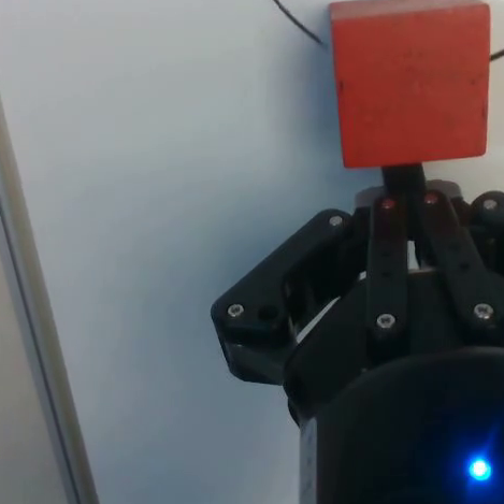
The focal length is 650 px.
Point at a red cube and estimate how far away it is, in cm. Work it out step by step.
Pixel: (411, 54)
Edges: (336, 86), (488, 72)
Size in the image = √((488 − 336)² + (86 − 72)²) = 153 px
Actual size ≈ 4.4 cm
Distance = focal length × actual size ÷ size in the image = 650 × 4.4 ÷ 153 = 18.7 cm
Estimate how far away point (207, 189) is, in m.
0.283
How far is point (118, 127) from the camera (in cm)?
26.9
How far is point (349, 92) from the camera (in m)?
0.196
